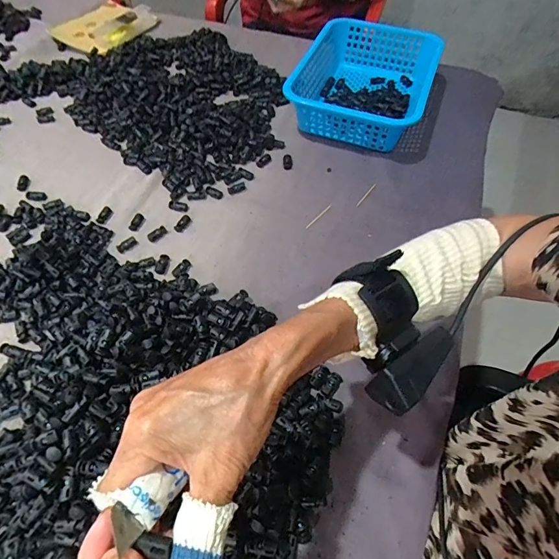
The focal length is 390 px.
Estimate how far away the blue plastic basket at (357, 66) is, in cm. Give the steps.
Opposite edges: (286, 78), (424, 112)
Actual size ≈ 25.2 cm
Apparent size = √((424 - 286)² + (112 - 78)²) = 142 px
Depth = focal length · actual size / apparent size = 390 · 25.2 / 142 = 69.2 cm
